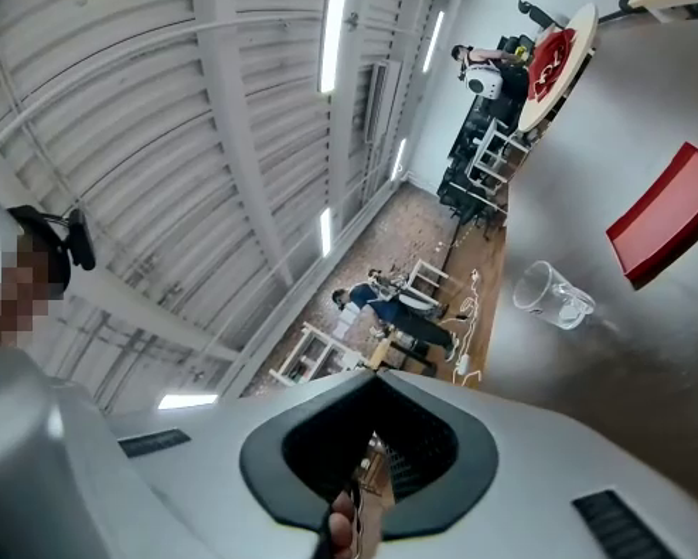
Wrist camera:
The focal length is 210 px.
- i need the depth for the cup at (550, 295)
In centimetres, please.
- 24 cm
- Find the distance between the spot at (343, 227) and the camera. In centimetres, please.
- 536 cm
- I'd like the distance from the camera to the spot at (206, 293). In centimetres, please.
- 282 cm
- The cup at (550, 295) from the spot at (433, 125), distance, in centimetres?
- 610 cm
